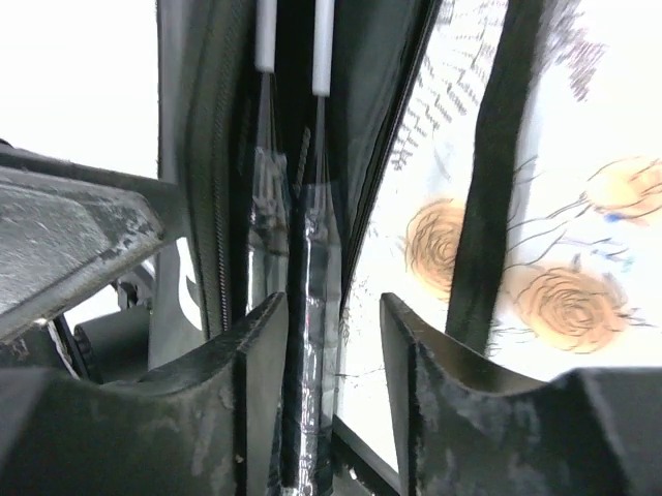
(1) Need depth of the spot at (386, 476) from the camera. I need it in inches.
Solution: 7.8 in
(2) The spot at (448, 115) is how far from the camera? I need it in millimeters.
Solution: 135 mm
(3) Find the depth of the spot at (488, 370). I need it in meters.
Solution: 0.079 m
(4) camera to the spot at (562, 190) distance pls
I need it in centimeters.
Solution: 11.6 cm
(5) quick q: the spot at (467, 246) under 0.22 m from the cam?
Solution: yes
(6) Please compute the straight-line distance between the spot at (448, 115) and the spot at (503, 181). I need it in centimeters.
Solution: 2.9 cm
